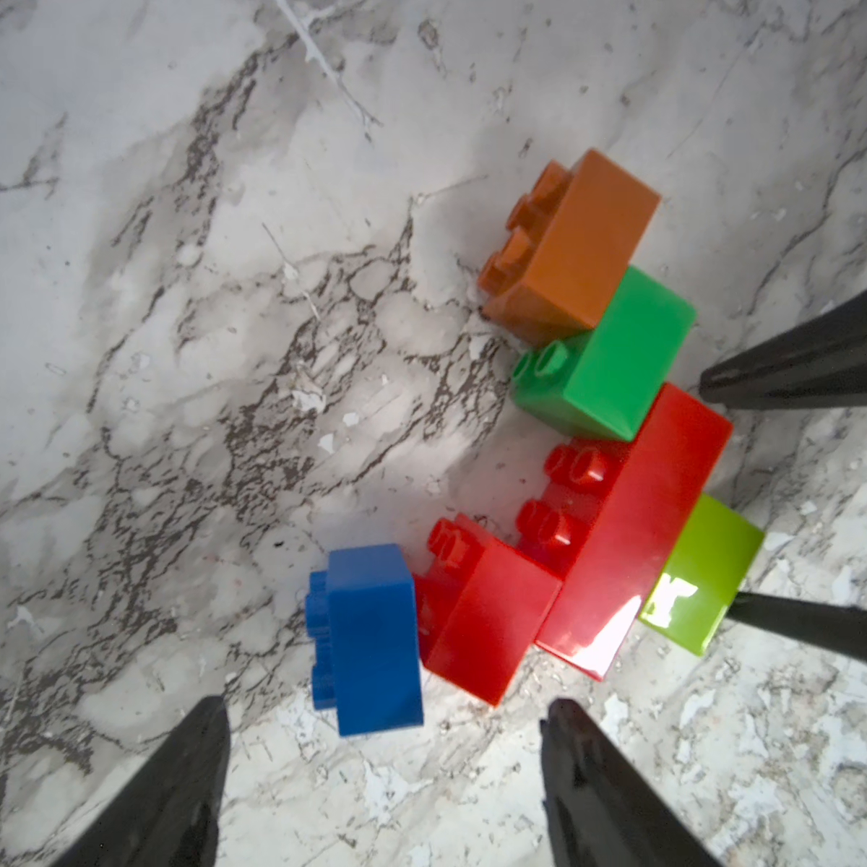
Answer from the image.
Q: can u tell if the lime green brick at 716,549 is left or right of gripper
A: right
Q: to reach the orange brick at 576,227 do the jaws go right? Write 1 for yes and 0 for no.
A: 1
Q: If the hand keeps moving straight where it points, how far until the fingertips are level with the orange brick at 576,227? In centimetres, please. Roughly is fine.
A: 5 centimetres
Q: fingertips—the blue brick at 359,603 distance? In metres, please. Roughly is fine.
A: 0.02 metres
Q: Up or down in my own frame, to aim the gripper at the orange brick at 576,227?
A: up
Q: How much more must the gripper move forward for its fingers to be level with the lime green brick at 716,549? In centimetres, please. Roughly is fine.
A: 3 centimetres
